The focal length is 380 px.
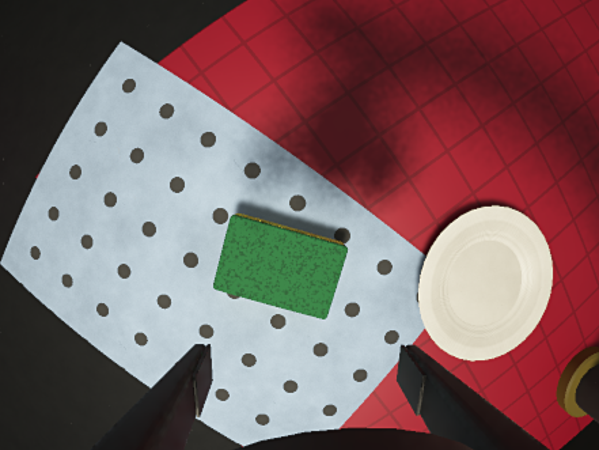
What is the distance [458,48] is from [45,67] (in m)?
1.094

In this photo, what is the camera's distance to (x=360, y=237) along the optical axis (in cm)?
34.2

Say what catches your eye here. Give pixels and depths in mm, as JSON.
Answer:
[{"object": "sponge", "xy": [280, 265], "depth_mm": 311}, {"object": "plate", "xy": [485, 283], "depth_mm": 344}]

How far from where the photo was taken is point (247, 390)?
352 mm

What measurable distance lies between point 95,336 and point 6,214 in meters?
0.900

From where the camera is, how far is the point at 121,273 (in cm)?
34.0

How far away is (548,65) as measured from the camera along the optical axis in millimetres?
332

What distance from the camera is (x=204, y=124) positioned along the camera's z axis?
1.086ft

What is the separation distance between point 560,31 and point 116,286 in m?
0.549

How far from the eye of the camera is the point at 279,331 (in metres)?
0.348

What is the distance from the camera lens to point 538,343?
0.357 meters

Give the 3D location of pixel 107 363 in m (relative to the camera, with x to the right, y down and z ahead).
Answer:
(-0.556, 0.393, 0.966)

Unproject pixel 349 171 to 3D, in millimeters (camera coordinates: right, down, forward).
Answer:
(45, -47, 339)

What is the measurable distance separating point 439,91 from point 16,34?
1.244 meters

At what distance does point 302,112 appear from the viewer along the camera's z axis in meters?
0.333
